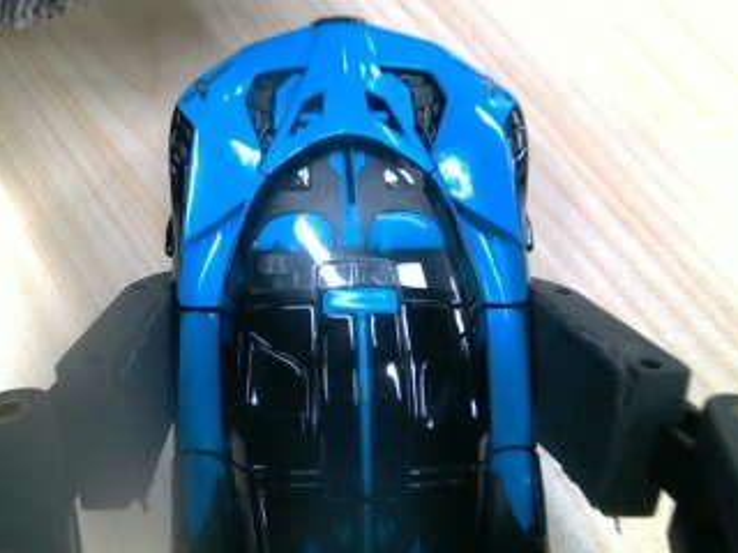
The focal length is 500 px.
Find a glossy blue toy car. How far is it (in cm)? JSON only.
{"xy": [349, 231], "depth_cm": 7.8}
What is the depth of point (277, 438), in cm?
7.4
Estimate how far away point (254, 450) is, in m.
0.074
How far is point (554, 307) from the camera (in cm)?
7.7
